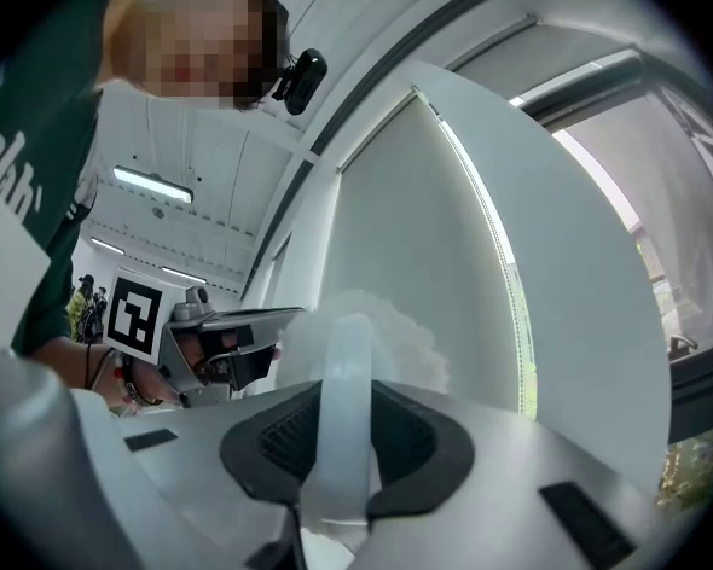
- Which is further off, the surface at (451, 315) or the surface at (322, 167)?
Options: the surface at (322, 167) | the surface at (451, 315)
- the surface at (322, 167)
- Which is further off, the surface at (399, 184) or the surface at (498, 348)?
Options: the surface at (498, 348) | the surface at (399, 184)
- the surface at (399, 184)
- Which is further off, the surface at (353, 140) or the surface at (224, 246)?
Options: the surface at (224, 246) | the surface at (353, 140)
- the surface at (224, 246)
